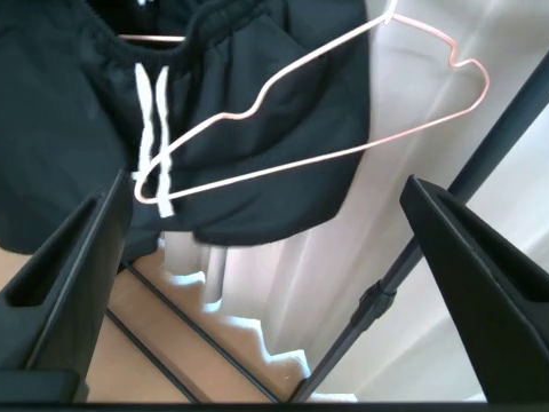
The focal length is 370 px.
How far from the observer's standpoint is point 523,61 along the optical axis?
1.338 ft

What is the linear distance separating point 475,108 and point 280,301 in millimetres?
711

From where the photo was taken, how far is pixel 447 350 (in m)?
0.760

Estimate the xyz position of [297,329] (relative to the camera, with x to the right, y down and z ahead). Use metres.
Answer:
(0.066, 0.365, 1.091)

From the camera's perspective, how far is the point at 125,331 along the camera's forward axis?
1177 millimetres

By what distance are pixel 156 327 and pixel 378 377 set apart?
2.350 feet

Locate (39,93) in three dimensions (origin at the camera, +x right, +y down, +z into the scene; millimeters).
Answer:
(-258, -124, 376)

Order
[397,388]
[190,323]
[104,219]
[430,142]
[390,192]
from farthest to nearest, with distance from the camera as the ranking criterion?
[190,323], [397,388], [390,192], [430,142], [104,219]

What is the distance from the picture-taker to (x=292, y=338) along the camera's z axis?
3.733 feet

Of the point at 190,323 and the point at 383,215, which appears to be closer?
the point at 383,215

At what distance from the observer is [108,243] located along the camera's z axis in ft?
0.368

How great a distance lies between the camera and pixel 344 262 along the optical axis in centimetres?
85.6

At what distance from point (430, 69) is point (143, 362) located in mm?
1124

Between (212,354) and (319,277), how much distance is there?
0.547 metres

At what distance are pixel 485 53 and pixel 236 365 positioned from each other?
1087 mm

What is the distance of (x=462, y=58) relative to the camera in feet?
1.464

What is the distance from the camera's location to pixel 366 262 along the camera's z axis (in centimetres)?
80.1

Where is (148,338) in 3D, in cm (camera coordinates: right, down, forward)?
(-42.5, 44.4, 118.6)

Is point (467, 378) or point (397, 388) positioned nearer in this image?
point (467, 378)

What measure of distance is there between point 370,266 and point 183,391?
72.1cm

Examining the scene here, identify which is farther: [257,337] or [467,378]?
[257,337]

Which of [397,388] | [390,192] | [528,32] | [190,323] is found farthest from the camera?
[190,323]

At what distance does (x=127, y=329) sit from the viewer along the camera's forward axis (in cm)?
118.4
